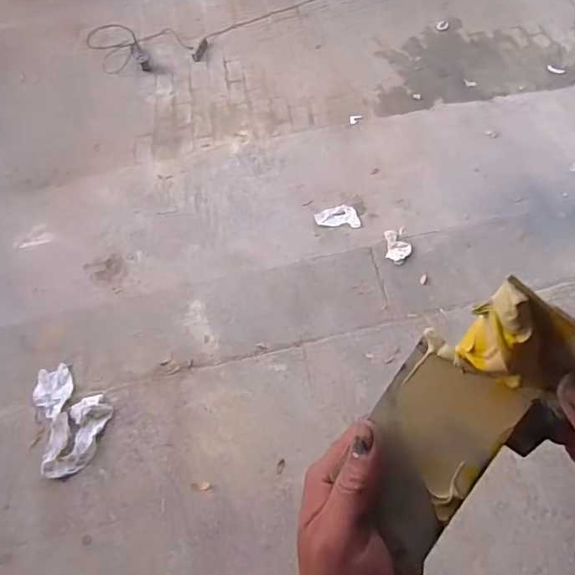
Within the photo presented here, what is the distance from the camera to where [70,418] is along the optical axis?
5.513 ft

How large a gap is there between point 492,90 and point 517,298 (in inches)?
99.55

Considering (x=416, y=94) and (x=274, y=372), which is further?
(x=416, y=94)

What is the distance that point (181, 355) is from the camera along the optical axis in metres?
1.76

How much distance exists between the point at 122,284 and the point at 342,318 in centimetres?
82.5

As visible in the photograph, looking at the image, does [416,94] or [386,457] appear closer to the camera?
[386,457]

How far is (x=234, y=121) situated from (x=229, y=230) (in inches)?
31.27

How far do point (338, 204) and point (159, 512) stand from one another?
119.6 centimetres

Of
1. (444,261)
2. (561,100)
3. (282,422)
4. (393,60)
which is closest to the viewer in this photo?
(282,422)

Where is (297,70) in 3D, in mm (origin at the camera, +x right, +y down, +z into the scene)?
(55, -1208, 2693)

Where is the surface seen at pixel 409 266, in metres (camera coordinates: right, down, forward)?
(0.431, -0.079, 1.758)

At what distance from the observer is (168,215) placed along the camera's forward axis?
2219 mm

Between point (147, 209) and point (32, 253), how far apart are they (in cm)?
46.9

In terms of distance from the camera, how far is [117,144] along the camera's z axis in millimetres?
2582

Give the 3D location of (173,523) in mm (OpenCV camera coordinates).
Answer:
(-300, 624, 1533)

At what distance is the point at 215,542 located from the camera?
1.49 m

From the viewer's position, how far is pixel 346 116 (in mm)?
2456

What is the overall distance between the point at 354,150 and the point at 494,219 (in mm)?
754

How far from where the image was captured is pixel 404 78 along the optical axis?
251.7 centimetres

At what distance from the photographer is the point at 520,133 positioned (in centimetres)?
209.9

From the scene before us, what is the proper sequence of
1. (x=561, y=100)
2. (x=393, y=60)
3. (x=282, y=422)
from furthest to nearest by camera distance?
(x=393, y=60) → (x=561, y=100) → (x=282, y=422)

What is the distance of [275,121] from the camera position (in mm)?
2510

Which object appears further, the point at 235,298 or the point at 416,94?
the point at 416,94
